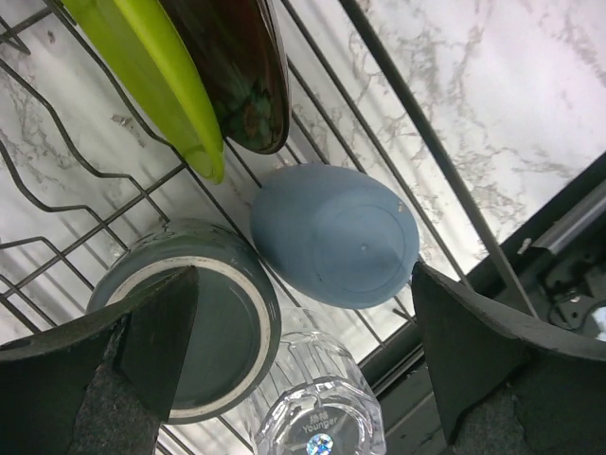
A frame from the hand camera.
Between point column 414, row 369 and point column 40, row 317, what's the distance?
A: 28.5 cm B: 45.0 cm
A
Between point column 420, row 22 and point column 441, row 188, what's the distance?
A: 6.2 cm B: 12.9 cm
B
Between point column 200, row 208 and point column 501, row 70, what's the distance?
A: 26.8 cm B: 17.0 cm
A
